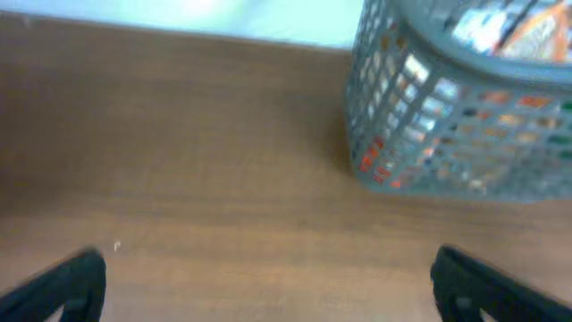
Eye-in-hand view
depth from camera for the spot at pixel (387, 281)
Answer in meters. Digits only. 0.381
I'm trying to figure out if the spot at pixel (399, 36) or the spot at pixel (262, 218) is closer to the camera. Which? spot at pixel (399, 36)
Which sits closer to the camera, the spot at pixel (88, 172) or the spot at pixel (330, 122), in this frame? spot at pixel (88, 172)
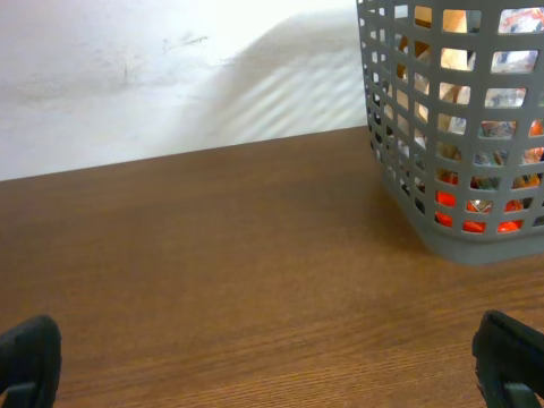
depth from camera for the spot at pixel (210, 161)
Answer in meters. Digits only. 0.585
I'm trying to figure out if the spot at pixel (169, 120) or the spot at pixel (473, 237) is closer to the camera. Which? spot at pixel (473, 237)
Which sits closer to the camera, the spot at pixel (347, 37) or the spot at pixel (407, 73), in this frame? spot at pixel (407, 73)
